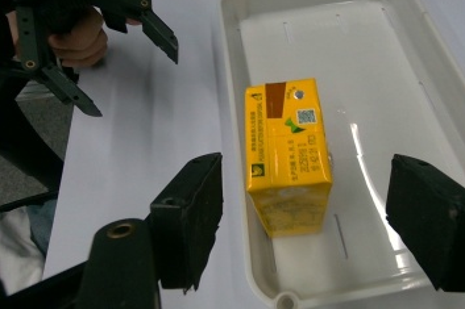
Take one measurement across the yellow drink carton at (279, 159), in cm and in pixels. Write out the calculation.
Physical span ~ 4.0 cm
Endpoints: (246, 164), (327, 153)
Span in pixels = sqrt((327 - 246)**2 + (164 - 153)**2) = 82 px
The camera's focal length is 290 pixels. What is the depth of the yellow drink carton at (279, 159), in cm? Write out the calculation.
Distance = focal length * physical span / span in pixels = 290 * 4.0 / 82 = 14.1 cm
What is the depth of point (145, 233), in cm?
6.4
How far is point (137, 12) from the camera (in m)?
0.237
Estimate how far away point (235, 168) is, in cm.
26.3
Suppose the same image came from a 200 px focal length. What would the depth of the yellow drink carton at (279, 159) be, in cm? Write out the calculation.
Distance = focal length * physical span / span in pixels = 200 * 4.0 / 82 = 9.8 cm
